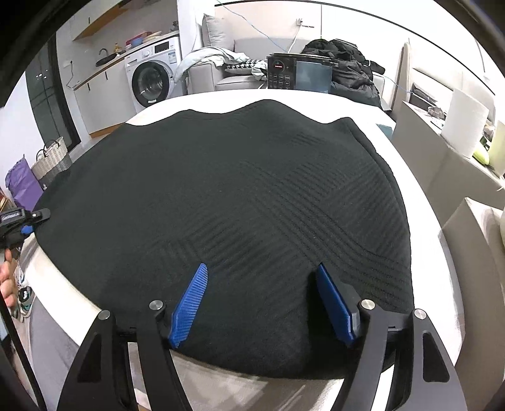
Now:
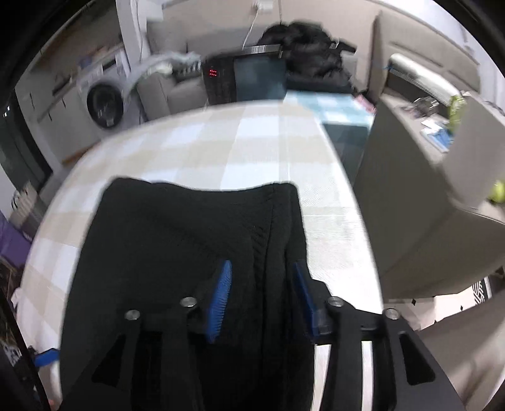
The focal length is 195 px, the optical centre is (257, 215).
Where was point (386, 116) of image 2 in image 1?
[408, 114]
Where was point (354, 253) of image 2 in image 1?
[396, 158]
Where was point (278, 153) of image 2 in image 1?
[339, 113]
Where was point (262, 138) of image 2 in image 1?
[326, 106]
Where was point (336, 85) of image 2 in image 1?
[368, 96]
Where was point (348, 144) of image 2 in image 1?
hidden
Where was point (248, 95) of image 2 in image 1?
[302, 89]
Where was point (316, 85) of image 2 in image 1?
[352, 94]
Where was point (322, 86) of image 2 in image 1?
[356, 95]
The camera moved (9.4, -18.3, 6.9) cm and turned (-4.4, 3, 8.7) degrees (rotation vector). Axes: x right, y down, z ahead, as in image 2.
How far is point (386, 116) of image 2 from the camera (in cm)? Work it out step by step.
Match in image 1: (408, 114)
Lens distortion: too large to triangulate
Estimated depth ~ 33.4 cm
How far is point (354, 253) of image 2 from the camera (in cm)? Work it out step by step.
Match in image 1: (396, 158)
Lens distortion: too large to triangulate
Estimated depth ~ 18.0 cm
